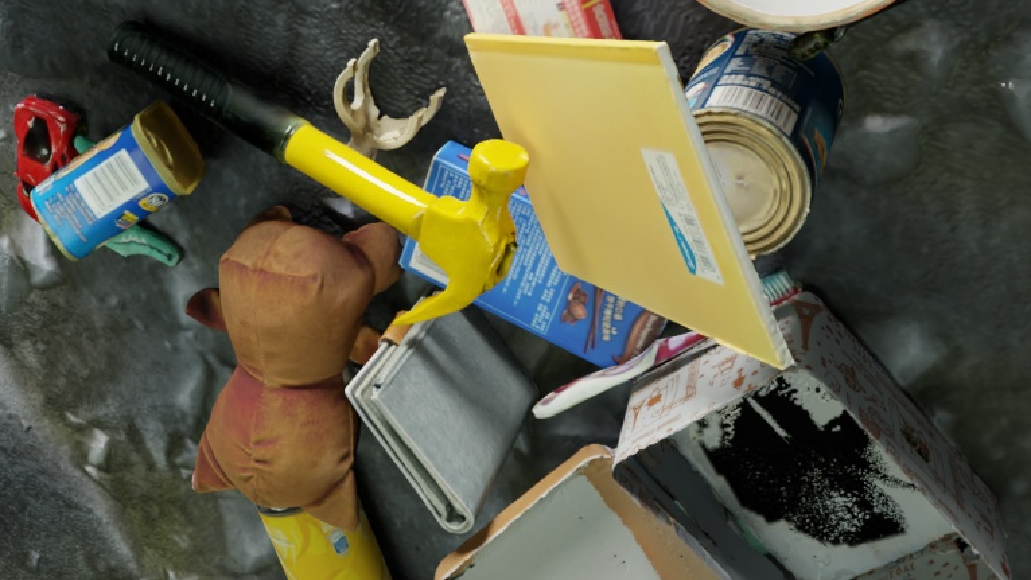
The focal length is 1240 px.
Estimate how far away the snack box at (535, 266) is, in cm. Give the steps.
Opposite edges: (404, 241), (635, 356)
True span parallel to the image plane ≈ 14.9 cm
Span in the image = √((635 - 404)² + (356 - 241)²) = 258 px
Depth = focal length × true span / span in the image = 1240 × 14.9 / 258 = 71.6 cm
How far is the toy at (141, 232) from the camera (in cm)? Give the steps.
Opposite edges: (72, 141), (175, 266)
True span parallel to the image plane ≈ 11.2 cm
Span in the image = √((175 - 72)² + (266 - 141)²) = 162 px
Depth = focal length × true span / span in the image = 1240 × 11.2 / 162 = 85.7 cm
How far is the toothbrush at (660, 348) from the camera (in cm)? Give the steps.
Opposite edges: (534, 416), (791, 280)
True span parallel to the image plane ≈ 16.1 cm
Span in the image = √((791 - 534)² + (416 - 280)²) = 291 px
Depth = focal length × true span / span in the image = 1240 × 16.1 / 291 = 68.6 cm
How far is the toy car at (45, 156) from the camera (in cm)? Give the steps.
Opposite edges: (28, 95), (36, 220)
True span parallel to the image plane ≈ 8.8 cm
Span in the image = √((36 - 28)² + (220 - 95)²) = 125 px
Depth = focal length × true span / span in the image = 1240 × 8.8 / 125 = 87.3 cm
